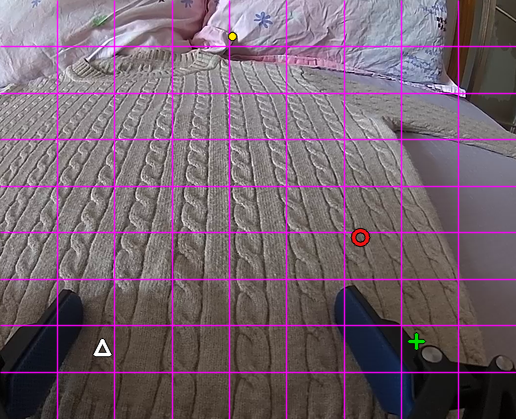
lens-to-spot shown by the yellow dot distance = 387 mm.
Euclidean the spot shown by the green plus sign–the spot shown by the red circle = 59 mm.
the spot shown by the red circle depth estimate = 144 mm.
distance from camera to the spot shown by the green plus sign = 102 mm.
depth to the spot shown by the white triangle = 90 mm.
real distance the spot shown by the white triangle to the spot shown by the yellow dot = 424 mm.
